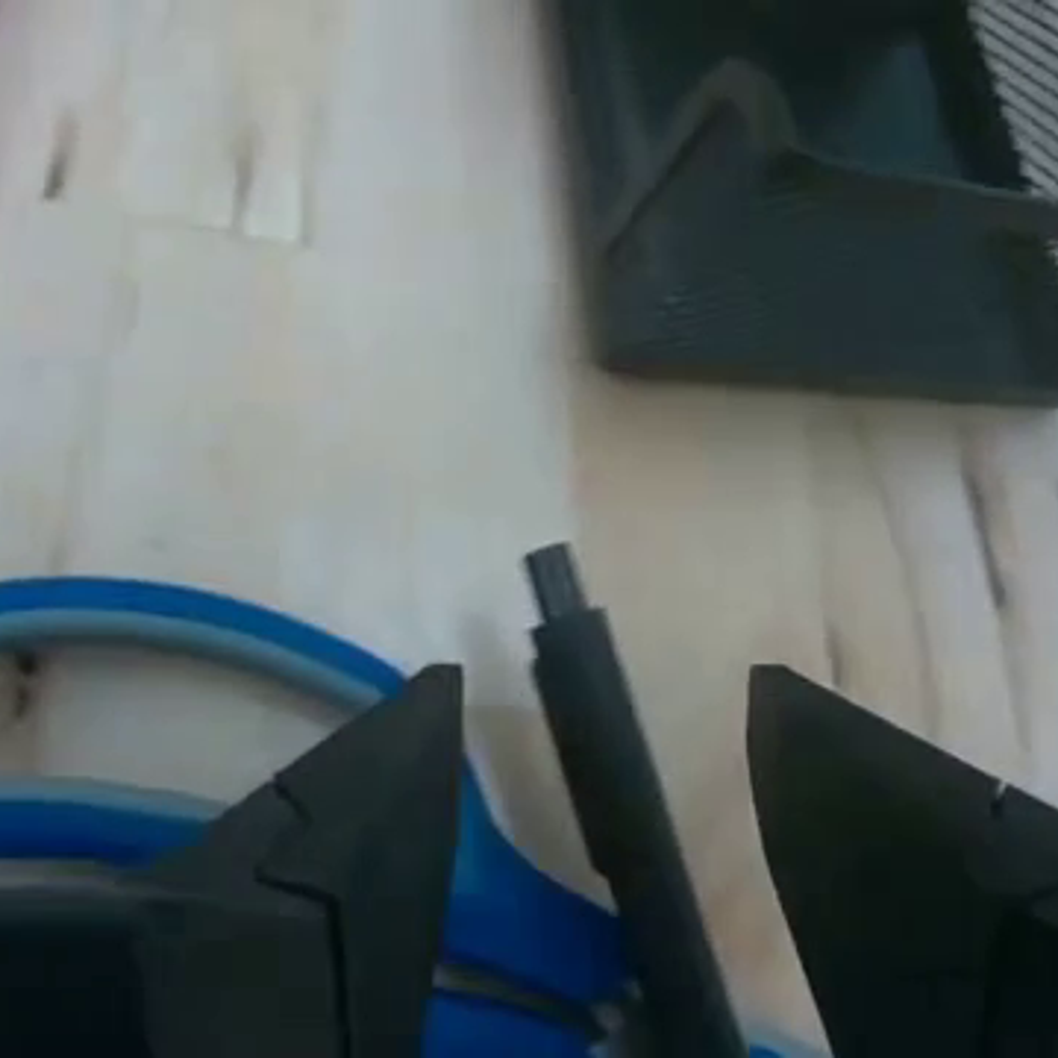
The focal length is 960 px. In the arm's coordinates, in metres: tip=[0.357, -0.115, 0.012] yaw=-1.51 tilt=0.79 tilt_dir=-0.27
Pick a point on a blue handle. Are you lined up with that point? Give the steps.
Blue handle: at (530, 930)
Spot straight below the gripper: (578, 711)
Offset right in the image ≈ -0.006 m
Offset up in the image ≈ -0.025 m
Image right, in the arm's axes = (cos(yaw), sin(yaw)) = (cos(-1.51), sin(-1.51)) = (0.061, -0.998)
Image up, in the arm's axes = (-sin(yaw), cos(yaw)) = (0.998, 0.061)
Move = offset right · image right + offset up · image up = -0.006 · (0.061, -0.998) + (-0.025) · (0.998, 0.061) = (-0.025, 0.004) m
New position = tip + move = (0.357, -0.115) + (-0.025, 0.004) = (0.332, -0.111) m
Length of the move = √((-0.025)² + 0.004²) = 0.025 m
Lined up (within 0.02 m)? 0.025 ≥ 0.02, so no
